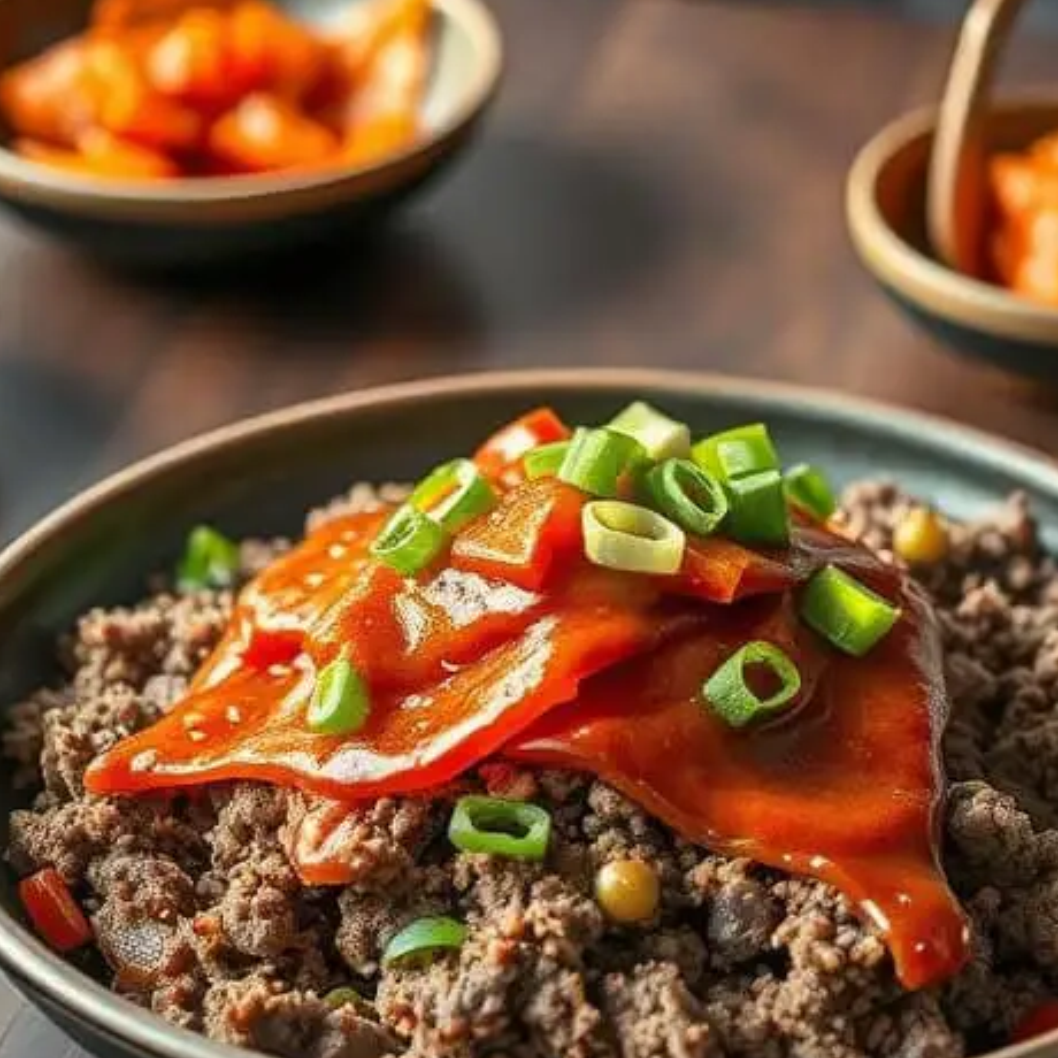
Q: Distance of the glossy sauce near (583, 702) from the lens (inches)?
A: Roughly 26.5 inches
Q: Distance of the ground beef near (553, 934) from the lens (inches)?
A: Roughly 25.7 inches
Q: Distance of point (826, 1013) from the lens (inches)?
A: Roughly 25.4 inches
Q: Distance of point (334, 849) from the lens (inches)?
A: Roughly 26.3 inches
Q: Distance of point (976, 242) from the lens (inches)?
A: Roughly 36.3 inches
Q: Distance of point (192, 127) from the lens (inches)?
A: Roughly 38.4 inches
